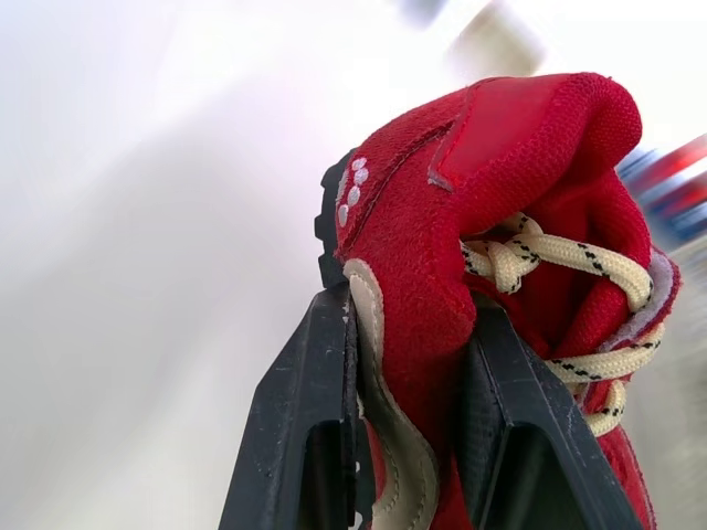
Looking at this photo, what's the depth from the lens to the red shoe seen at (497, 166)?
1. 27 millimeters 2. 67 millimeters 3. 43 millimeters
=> 2
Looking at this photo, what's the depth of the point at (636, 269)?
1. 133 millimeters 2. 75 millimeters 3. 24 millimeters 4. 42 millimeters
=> 2
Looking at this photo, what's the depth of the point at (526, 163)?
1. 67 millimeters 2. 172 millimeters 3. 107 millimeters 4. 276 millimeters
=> 1
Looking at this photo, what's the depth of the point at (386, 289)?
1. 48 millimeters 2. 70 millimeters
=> 2
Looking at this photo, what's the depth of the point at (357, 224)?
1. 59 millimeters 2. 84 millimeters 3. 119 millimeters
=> 2
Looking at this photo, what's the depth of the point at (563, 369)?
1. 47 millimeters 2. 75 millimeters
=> 2
